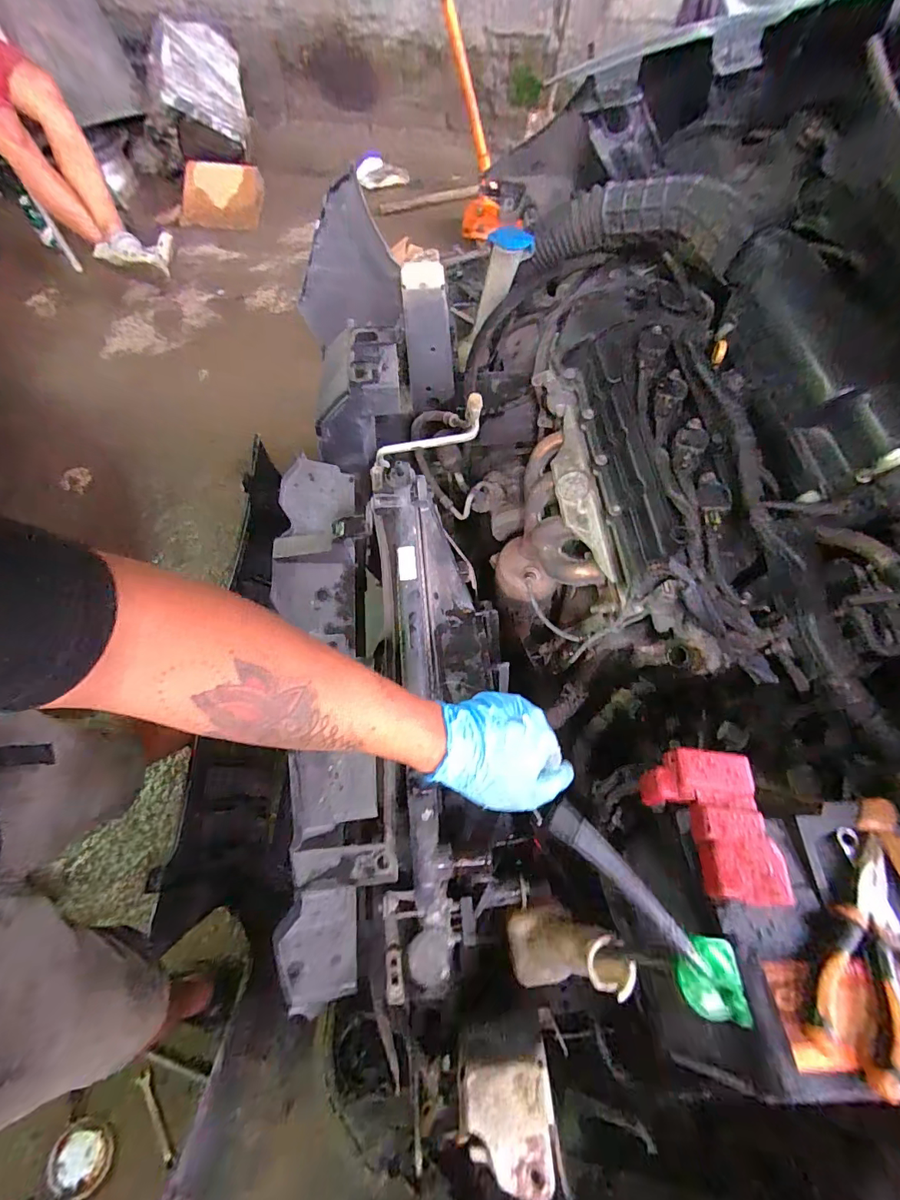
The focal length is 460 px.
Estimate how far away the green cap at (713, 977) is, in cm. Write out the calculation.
Endpoints: (696, 935), (721, 1023)
True span: about 5.7 cm
Apparent span = sqrt((721 - 696)^2 + (1023 - 935)^2) = 91 px
Depth = focal length * true span / apparent span = 460 * 5.7 / 91 = 28.8 cm
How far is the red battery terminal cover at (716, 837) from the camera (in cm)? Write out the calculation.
Endpoints: (684, 747), (743, 905)
True span: about 12.4 cm
Apparent span = sqrt((743 - 684)^2 + (905 - 747)^2) = 169 px
Depth = focal length * true span / apparent span = 460 * 12.4 / 169 = 33.8 cm
